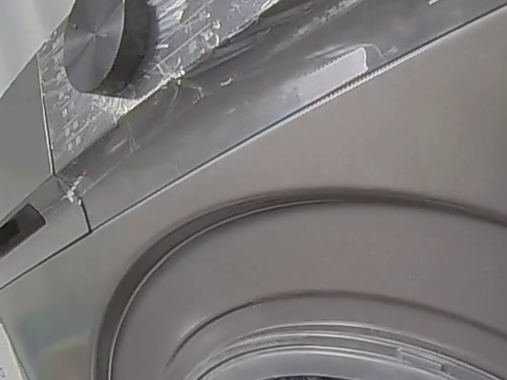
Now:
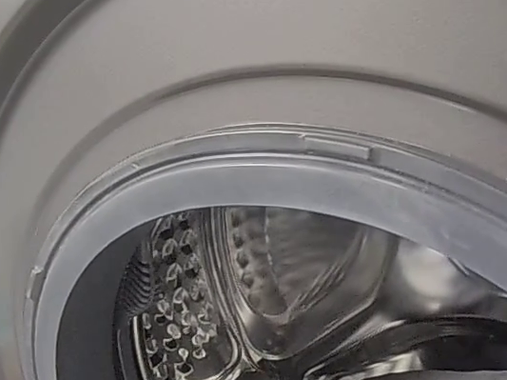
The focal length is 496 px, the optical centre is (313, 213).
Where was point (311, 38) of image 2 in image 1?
[399, 285]
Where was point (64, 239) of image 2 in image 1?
[207, 374]
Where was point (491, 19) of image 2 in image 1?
out of view
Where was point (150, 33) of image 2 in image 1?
[283, 258]
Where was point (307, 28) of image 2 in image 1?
[397, 279]
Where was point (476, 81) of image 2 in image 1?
[504, 326]
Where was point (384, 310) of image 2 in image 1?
hidden
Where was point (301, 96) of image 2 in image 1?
[391, 317]
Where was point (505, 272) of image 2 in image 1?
out of view
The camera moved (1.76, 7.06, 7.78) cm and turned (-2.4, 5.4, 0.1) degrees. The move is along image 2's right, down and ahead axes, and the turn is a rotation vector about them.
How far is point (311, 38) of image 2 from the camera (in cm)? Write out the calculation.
Match in image 1: (399, 285)
Lens distortion: too large to triangulate
Depth by eye ~ 13.4 cm
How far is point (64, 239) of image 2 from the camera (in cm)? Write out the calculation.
Match in image 1: (207, 374)
Lens distortion: too large to triangulate
Depth by eye ~ 19.4 cm
